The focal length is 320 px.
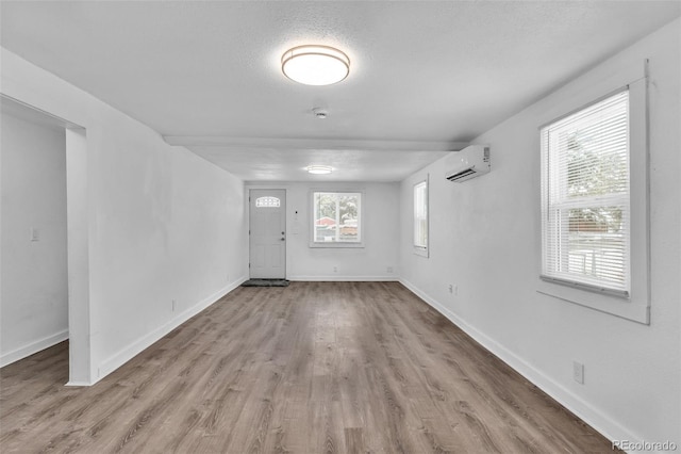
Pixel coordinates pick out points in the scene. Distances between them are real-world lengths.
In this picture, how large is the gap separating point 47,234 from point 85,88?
182 centimetres

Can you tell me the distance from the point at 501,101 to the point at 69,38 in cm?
301

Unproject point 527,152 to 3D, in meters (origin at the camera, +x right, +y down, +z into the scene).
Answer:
(1.61, -0.64, 2.77)

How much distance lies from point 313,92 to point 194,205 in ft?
9.64

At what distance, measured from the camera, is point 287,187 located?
7.35 m

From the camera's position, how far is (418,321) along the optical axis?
4.33 meters

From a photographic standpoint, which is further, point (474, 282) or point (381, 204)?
point (381, 204)

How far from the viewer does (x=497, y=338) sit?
3211 millimetres

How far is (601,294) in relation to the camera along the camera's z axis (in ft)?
6.56

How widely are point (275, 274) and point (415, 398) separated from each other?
542 centimetres

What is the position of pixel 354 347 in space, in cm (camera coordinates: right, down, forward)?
(15, 127, 337)

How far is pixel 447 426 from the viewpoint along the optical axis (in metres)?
2.03

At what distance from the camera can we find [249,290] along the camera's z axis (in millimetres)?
6277

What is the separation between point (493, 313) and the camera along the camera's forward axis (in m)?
3.31

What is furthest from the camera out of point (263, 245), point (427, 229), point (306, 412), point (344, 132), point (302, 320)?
point (263, 245)

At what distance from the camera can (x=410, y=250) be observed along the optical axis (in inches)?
258

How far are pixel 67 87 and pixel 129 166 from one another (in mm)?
857

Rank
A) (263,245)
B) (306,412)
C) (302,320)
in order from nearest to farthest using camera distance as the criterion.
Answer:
(306,412) → (302,320) → (263,245)

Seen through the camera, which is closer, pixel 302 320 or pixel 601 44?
pixel 601 44

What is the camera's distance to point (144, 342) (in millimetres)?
3277

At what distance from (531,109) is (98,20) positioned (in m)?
3.06

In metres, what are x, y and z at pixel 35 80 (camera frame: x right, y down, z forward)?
(-2.01, -0.96, 2.11)
